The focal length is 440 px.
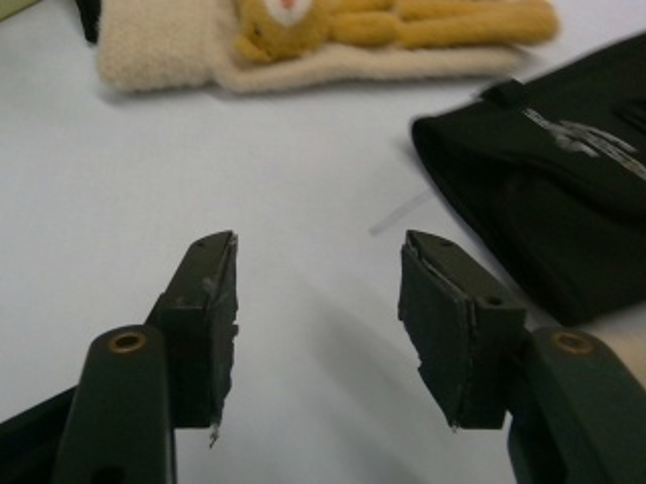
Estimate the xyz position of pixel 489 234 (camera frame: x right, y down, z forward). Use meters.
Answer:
(0.055, -0.002, 0.152)

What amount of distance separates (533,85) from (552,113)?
0.063 ft

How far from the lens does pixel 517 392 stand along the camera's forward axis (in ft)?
0.233

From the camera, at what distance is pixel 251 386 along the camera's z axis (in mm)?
130

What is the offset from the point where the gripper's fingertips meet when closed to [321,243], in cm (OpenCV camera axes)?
(0.1, -0.6, 4.3)

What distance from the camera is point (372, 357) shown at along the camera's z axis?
0.439ft

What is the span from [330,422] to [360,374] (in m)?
0.016

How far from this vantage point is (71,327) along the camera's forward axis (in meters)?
0.142

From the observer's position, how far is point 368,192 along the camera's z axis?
6.55 inches

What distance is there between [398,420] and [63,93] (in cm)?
20.7

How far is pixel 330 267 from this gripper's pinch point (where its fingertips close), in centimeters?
3.7

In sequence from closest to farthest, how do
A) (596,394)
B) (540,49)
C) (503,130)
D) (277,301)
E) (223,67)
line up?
1. (596,394)
2. (277,301)
3. (503,130)
4. (223,67)
5. (540,49)

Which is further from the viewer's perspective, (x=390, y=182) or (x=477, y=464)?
(x=390, y=182)

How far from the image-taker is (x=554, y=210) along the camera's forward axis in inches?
5.71

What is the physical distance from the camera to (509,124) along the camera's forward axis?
168 mm

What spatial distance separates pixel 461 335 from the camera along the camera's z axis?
0.075 meters

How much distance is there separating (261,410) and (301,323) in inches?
1.13

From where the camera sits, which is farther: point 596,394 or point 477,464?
point 477,464

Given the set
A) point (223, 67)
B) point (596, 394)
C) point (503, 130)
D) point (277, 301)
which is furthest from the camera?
point (223, 67)

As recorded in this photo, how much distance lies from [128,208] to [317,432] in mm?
109

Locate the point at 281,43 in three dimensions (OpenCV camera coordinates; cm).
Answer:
(-1.8, -8.5, 18.7)

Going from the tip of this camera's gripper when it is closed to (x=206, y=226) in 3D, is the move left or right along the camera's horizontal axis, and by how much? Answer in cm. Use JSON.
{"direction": "left", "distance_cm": 4.1}

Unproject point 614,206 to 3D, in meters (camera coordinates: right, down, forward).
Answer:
(0.087, -0.011, 0.140)

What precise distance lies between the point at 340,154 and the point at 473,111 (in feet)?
0.175

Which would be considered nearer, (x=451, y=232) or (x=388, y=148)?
(x=451, y=232)

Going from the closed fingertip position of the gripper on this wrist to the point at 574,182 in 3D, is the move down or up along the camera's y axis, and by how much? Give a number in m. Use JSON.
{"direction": "up", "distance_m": 0.025}

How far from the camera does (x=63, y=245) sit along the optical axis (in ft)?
0.520
